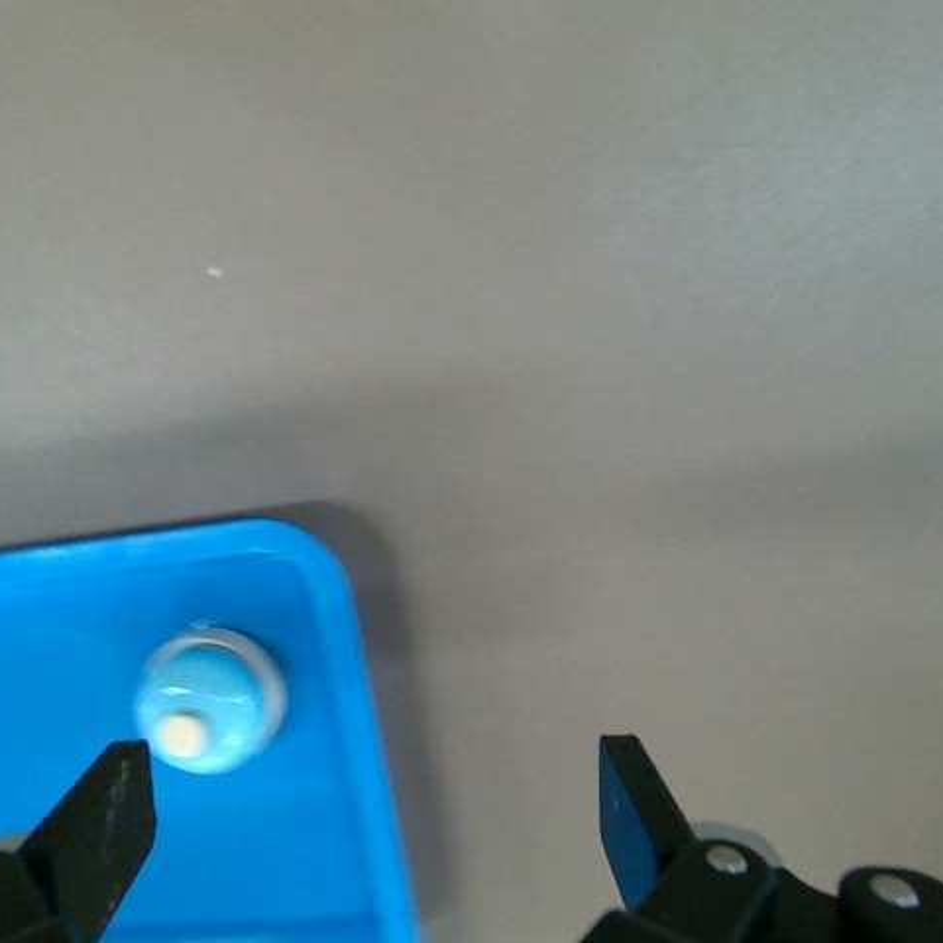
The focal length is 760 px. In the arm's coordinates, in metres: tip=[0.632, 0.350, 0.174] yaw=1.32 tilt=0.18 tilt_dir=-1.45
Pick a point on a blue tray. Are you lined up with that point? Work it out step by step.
Blue tray: at (366, 788)
Spot straight below the gripper: (463, 538)
Error right in the image ≈ -0.039 m
Error up in the image ≈ -0.105 m
Image right, in the arm's axes = (cos(yaw), sin(yaw)) = (cos(1.32), sin(1.32)) = (0.248, 0.969)
Image up, in the arm's axes = (-sin(yaw), cos(yaw)) = (-0.969, 0.248)
Move = error right · image right + error up · image up = -0.039 · (0.248, 0.969) + (-0.105) · (-0.969, 0.248) = (0.092, -0.064) m
Goal = tip + move = (0.632, 0.350) + (0.092, -0.064) = (0.724, 0.286) m
Distance to move = √(0.092² + (-0.064)²) = 0.112 m
Lined up (within 0.02 m)? 0.112 ≥ 0.02, so no
